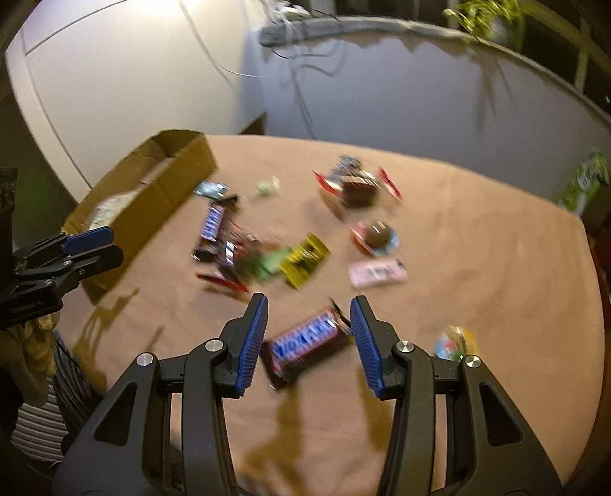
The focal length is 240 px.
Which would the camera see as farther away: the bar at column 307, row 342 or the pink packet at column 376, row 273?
The pink packet, I'd say.

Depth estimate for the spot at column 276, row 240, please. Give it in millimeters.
The spot at column 276, row 240 sits about 240 mm away.

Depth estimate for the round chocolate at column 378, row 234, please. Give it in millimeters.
I'd estimate 213 mm.

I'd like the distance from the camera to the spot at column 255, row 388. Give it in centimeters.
It's about 16.0 cm away.

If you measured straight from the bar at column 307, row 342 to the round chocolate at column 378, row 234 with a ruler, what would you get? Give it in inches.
Best guess: 4.6 in.

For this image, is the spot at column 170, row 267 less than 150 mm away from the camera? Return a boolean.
false

